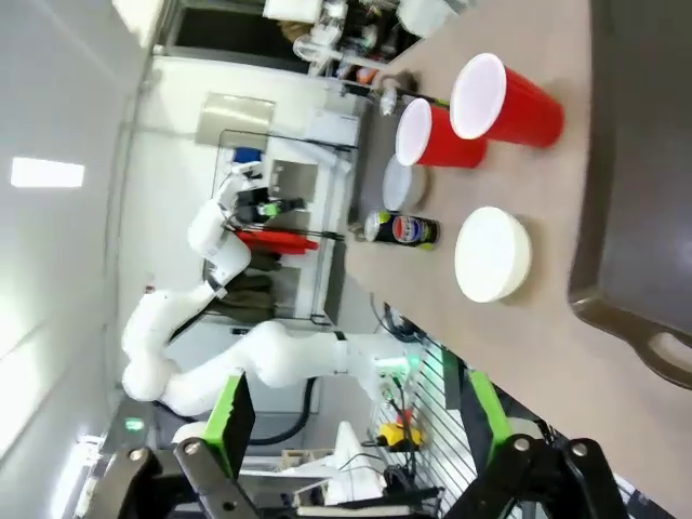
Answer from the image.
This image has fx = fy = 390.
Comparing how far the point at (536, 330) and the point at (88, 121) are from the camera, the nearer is the point at (536, 330).
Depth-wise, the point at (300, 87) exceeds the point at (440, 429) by 2.86m.
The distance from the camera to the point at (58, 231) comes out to 2.36m.
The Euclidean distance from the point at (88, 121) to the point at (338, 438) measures 2.96m.
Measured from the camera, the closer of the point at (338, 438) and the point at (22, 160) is the point at (338, 438).
